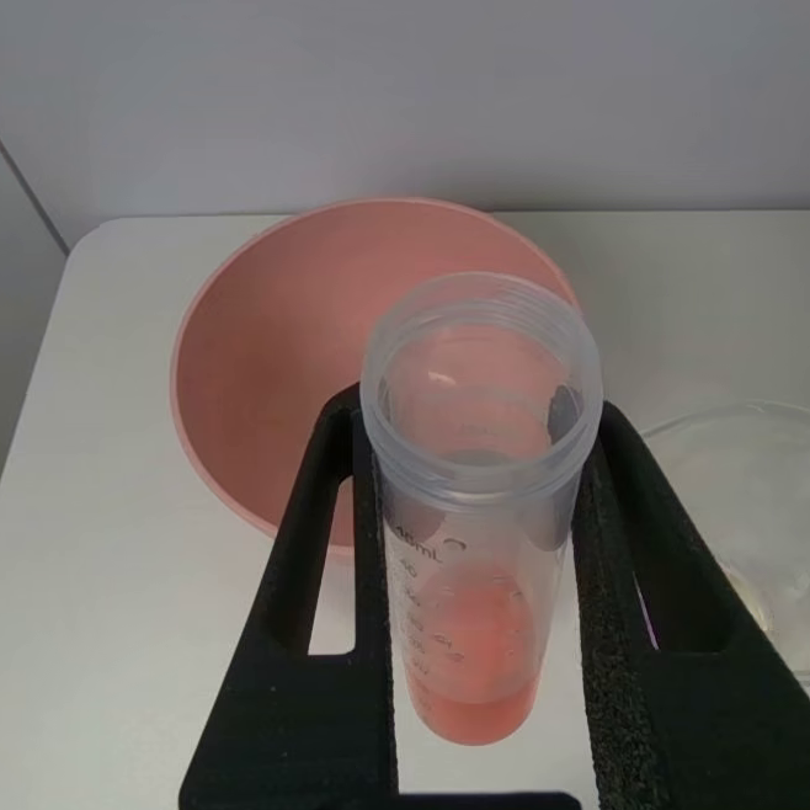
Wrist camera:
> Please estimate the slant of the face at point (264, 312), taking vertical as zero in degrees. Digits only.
22
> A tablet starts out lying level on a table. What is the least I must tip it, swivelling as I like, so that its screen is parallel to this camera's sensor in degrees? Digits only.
29
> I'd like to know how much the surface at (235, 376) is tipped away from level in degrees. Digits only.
70
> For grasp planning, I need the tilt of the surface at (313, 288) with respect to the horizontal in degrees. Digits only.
62
